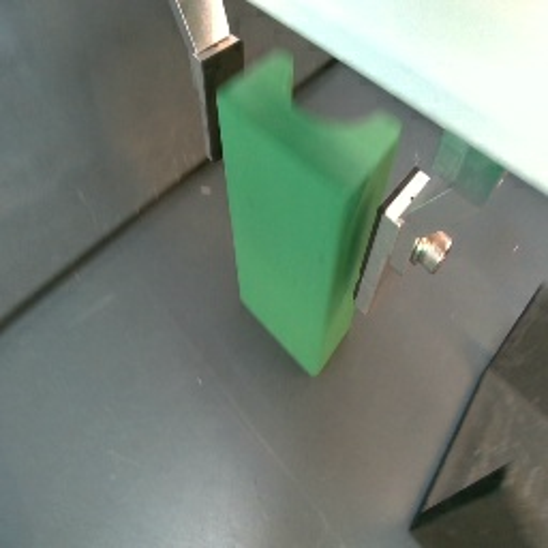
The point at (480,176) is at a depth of nine centimetres.
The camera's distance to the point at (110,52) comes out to twenty-one centimetres.
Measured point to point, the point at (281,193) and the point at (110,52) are seventeen centimetres apart.
